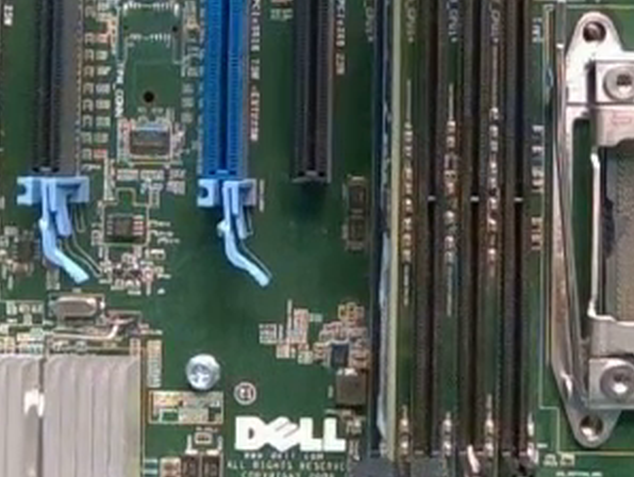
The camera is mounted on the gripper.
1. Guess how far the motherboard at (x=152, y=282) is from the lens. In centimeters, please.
approx. 20.6 cm
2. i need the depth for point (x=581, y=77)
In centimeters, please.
approx. 19.5 cm
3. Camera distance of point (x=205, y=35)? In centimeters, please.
approx. 19.5 cm
